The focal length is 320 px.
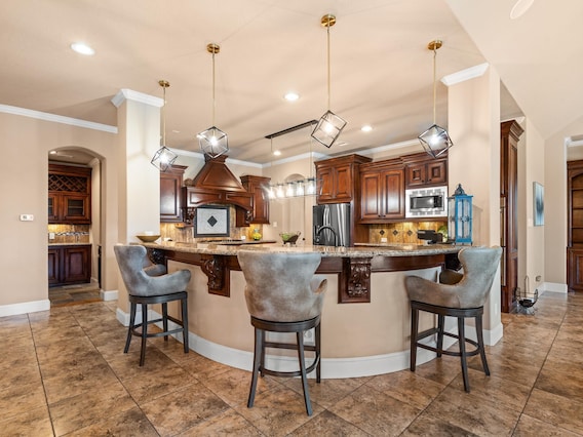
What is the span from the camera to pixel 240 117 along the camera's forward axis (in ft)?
15.9

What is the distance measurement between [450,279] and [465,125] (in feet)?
5.38

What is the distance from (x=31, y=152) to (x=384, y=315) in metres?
5.18

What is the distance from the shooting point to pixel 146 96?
395 cm

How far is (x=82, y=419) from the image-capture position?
196 centimetres

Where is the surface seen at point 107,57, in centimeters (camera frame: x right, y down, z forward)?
(-178, -155, 308)

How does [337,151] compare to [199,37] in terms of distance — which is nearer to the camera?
[199,37]

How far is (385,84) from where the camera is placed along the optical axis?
147 inches

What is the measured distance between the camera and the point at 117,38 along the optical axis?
2779mm

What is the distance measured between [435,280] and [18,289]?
17.6ft

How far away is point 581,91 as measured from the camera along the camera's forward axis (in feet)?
15.2

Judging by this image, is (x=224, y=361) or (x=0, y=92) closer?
(x=224, y=361)

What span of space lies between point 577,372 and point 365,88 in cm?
336

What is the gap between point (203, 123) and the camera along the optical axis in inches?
203

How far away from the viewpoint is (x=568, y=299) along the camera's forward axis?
523cm

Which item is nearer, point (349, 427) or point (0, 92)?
point (349, 427)

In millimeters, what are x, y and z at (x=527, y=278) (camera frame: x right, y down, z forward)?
(3582, 912, 4937)

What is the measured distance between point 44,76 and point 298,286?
365 centimetres

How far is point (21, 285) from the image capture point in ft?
14.6

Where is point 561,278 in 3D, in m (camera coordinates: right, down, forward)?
(4.74, 1.05, 5.69)

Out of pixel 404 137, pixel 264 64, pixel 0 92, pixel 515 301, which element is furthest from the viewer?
pixel 404 137

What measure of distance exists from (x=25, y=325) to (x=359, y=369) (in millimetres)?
3973

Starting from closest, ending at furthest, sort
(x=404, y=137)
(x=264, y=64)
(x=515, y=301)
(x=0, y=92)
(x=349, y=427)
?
1. (x=349, y=427)
2. (x=264, y=64)
3. (x=0, y=92)
4. (x=515, y=301)
5. (x=404, y=137)
